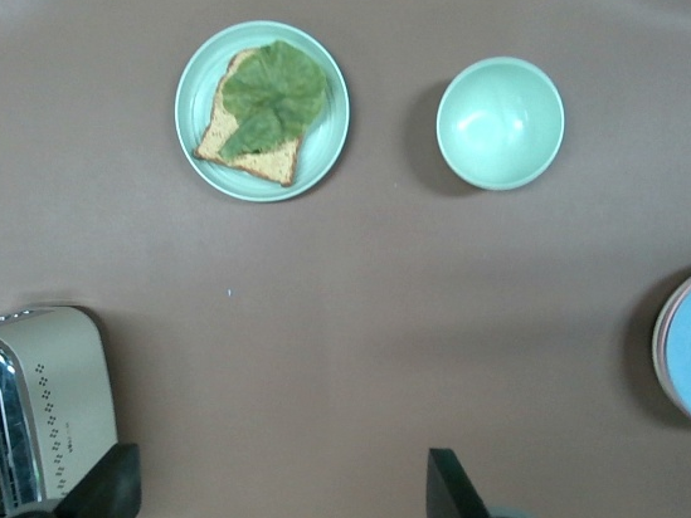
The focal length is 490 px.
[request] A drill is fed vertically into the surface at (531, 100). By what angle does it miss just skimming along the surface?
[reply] 50°.
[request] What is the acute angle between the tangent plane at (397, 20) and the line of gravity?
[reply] 90°.
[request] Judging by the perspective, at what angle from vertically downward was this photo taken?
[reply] 3°.
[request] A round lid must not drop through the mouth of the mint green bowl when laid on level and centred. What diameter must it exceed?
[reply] 13 cm.
